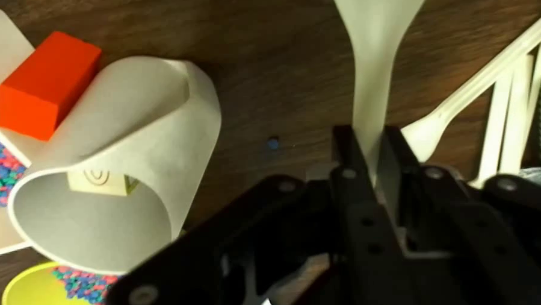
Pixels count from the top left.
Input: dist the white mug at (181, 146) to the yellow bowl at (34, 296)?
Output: 25.0 cm
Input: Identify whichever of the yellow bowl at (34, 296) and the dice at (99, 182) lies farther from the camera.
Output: the yellow bowl
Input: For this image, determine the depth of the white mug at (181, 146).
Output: 20.2 cm
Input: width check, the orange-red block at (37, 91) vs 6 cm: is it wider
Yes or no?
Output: no
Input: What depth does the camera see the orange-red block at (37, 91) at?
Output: 22.6 cm
